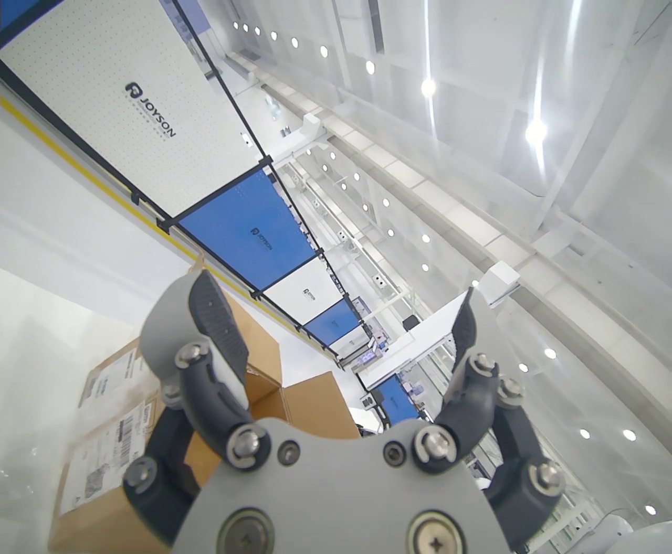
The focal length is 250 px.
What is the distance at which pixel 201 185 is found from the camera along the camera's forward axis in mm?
2160

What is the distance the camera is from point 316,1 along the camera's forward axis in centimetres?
820.7

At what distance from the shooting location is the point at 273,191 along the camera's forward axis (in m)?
2.523

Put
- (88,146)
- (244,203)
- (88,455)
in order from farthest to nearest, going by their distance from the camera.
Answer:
(244,203), (88,146), (88,455)

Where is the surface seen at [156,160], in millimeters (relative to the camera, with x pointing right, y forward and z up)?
(-1453, 1876, 904)

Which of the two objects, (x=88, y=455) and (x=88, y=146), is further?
(x=88, y=146)

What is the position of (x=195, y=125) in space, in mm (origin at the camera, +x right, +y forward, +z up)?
(-1131, 1844, 1153)

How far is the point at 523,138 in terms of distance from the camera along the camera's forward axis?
6213mm

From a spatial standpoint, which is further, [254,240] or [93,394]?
[254,240]

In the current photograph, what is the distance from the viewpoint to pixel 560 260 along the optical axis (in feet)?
22.166

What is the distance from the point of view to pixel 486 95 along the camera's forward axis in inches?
248.04

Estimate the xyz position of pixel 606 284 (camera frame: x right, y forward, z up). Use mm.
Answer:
(7045, 6249, -213)

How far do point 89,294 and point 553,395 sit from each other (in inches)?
443.36

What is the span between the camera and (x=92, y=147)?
64.22 inches

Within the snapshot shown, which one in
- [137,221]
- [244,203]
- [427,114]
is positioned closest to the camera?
[137,221]

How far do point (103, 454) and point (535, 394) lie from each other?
10.971 meters

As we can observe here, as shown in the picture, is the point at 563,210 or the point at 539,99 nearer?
the point at 539,99

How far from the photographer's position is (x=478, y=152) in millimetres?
7389

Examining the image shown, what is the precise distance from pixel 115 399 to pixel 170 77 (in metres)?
2.163

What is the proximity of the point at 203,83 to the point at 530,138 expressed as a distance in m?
7.520

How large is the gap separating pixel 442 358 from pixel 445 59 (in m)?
9.492

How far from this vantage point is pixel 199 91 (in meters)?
1.715

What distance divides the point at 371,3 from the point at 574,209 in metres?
8.462
